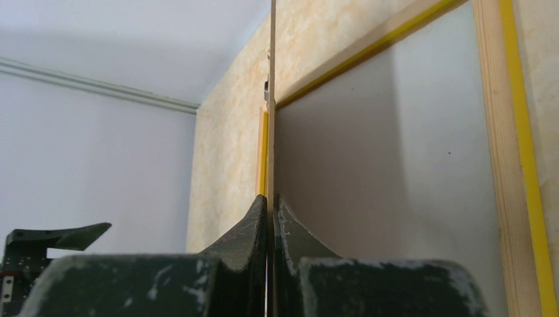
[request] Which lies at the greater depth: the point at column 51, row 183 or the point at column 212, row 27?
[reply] point at column 51, row 183
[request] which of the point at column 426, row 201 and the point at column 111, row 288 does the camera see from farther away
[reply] point at column 426, row 201
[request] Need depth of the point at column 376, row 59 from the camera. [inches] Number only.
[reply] 11.3
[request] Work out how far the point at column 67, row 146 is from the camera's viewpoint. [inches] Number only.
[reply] 30.7
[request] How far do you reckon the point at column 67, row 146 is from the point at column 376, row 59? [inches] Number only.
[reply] 33.3
